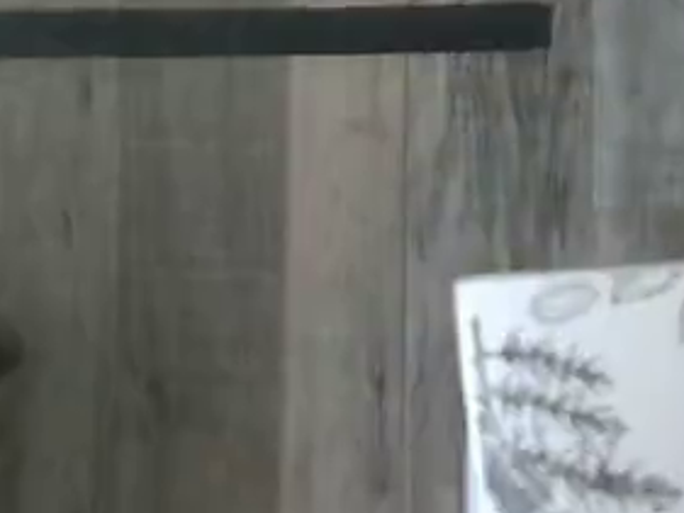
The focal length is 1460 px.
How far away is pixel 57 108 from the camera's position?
0.577 meters

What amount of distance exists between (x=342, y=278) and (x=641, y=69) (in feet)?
0.463

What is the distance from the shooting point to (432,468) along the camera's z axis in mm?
562

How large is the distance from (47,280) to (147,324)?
0.138 ft

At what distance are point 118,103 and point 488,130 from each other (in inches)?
5.67

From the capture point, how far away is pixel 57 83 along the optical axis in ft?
1.894

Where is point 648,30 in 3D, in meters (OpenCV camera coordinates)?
(0.118, -0.087, 0.557)

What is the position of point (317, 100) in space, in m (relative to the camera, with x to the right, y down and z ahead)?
(-0.010, -0.060, 0.569)

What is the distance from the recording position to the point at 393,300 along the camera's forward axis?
56.5cm

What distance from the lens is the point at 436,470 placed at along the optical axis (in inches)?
22.12

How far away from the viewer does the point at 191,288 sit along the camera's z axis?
0.572m

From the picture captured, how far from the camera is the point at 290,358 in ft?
1.862

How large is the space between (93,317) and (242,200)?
2.85 inches

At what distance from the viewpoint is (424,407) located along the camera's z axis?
563 mm

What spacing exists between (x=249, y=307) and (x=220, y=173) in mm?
53

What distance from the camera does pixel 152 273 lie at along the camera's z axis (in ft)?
1.879

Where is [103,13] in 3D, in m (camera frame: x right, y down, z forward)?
(-0.093, -0.095, 0.576)

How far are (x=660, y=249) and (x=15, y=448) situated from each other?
10.17 inches
